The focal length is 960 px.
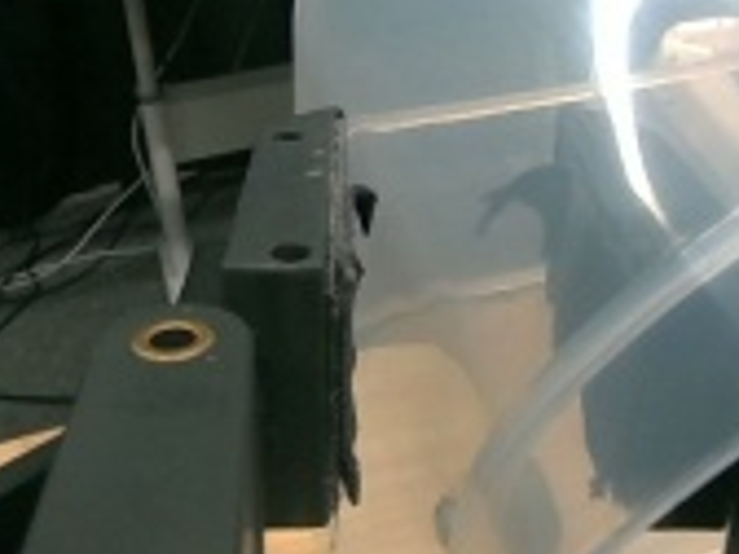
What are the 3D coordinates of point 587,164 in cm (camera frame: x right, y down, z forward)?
(2.2, -1.2, 9.7)

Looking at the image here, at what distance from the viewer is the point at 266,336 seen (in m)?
0.09

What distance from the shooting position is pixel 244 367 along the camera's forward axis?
7.4 cm

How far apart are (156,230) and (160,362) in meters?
1.98

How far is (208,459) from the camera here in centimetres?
6.5

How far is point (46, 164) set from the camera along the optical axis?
2025 mm

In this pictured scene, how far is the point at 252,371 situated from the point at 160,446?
1.1 cm

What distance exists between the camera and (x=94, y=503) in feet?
0.20

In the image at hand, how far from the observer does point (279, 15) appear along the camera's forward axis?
6.570 ft

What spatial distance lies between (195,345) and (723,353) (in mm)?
41

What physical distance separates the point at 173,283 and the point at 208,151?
261mm

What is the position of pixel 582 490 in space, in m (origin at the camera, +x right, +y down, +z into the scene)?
(0.018, 0.018, 0.082)

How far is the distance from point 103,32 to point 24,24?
0.503ft

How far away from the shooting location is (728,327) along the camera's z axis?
7.3cm

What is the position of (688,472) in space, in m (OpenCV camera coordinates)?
(0.024, 0.015, 0.073)

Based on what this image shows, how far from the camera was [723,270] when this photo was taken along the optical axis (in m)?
0.07

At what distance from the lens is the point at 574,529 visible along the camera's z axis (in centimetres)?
8.2
